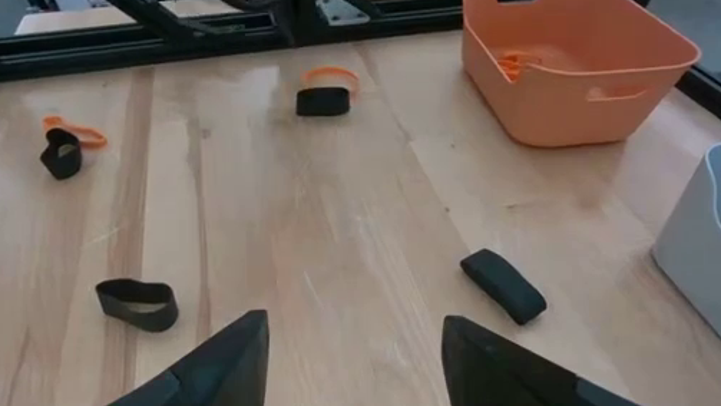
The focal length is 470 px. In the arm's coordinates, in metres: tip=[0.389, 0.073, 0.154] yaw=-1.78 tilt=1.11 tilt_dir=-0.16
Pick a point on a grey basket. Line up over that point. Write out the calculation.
Grey basket: at (717, 233)
Where the gripper would land: below the image
Gap right in the image: about 0.214 m
Gap up in the image: about 0.132 m
Image right, in the arm's axes = (cos(yaw), sin(yaw)) = (cos(-1.78), sin(-1.78)) = (-0.208, -0.978)
Image up, in the arm's axes = (-sin(yaw), cos(yaw)) = (0.978, -0.208)
Move = gap right * image right + gap up * image up = 0.214 * (-0.208, -0.978) + 0.132 * (0.978, -0.208) = (0.085, -0.237) m
Target = tip + move = (0.389, 0.073) + (0.085, -0.237) = (0.474, -0.164) m
Distance to move = sqrt(0.085^2 + (-0.237)^2) = 0.252 m
Lined up to begin with (within 0.02 m)? 0.252 >= 0.02, so no
